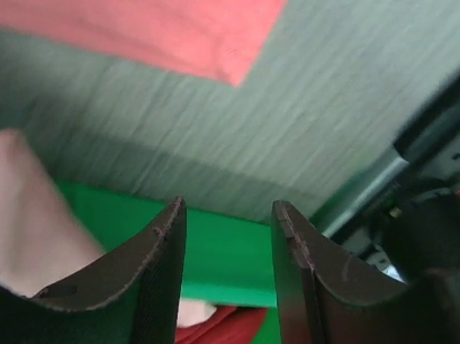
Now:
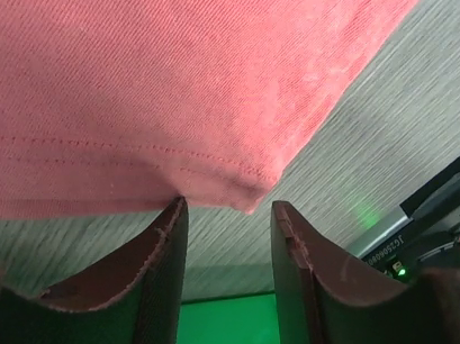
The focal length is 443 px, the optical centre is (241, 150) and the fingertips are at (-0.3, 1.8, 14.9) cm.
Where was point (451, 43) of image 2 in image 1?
out of view
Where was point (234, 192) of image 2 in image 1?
[218, 56]
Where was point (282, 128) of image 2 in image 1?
out of view
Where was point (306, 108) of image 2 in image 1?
out of view
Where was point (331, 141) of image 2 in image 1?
[304, 27]
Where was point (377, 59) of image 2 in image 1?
out of view
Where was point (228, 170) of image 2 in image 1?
[213, 30]
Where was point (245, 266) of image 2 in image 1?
[243, 178]
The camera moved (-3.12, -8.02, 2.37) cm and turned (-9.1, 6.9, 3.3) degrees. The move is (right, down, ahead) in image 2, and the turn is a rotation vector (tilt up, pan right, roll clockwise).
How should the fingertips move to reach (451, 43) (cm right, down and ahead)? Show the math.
In image 1: out of view, so can't triangulate
Depth by eye ≈ 13.9 cm
Right of the camera = (x − centre x) × depth / focal length = (451 − 241) × 13.9 / 443 = 6.6 cm
Down from the camera = (y − centre y) × depth / focal length = (43 − 150) × 13.9 / 443 = -3.4 cm
From the fingertips = (right, down, depth) − fingertips = (6.6, -3.4, 13.9) − (-0.3, 1.8, 14.9) = (6.9, -5.2, -1.0) cm
Between the fingers? no
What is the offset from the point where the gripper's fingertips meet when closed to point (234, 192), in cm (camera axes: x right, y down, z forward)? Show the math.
In image 1: (218, 56)
Lens distortion: small
Corrected for the turn = (218, 56) rotated by (9.1, -6.9, -3.3) degrees = (153, -20)
Parallax in y = -20 − 192 = -212 px
Pixels from centre = -20 − 150 = -170 px
Depth = (focal length × move down − pixels from centre × move ahead) / parallax = (443 × (-8.02) − (-170) × 2.37) / (-212) = (-3552.86 − (-402.9)) / (-212) = -3149.96 / (-212) = 14.9 cm
Right of the camera = (x − centre x) × depth / focal length = (234 − 241) × 14.9 / 443 = -0.2 cm
Down from the camera = (y − centre y) × depth / focal length = (192 − 150) × 14.9 / 443 = 1.4 cm
From the fingertips = (right, down, depth) − fingertips = (-0.2, 1.4, 14.9) − (-0.3, 1.8, 14.9) = (0.1, -0.4, 0.0) cm
Between the fingers? yes
